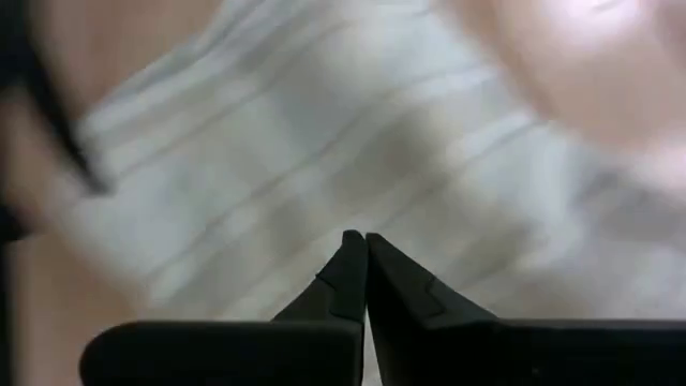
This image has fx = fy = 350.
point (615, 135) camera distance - 19.9 centimeters
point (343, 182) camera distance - 18.7 centimeters
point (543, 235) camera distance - 18.1 centimeters
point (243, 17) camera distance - 21.5 centimeters
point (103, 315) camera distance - 16.5 centimeters
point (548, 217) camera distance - 18.4 centimeters
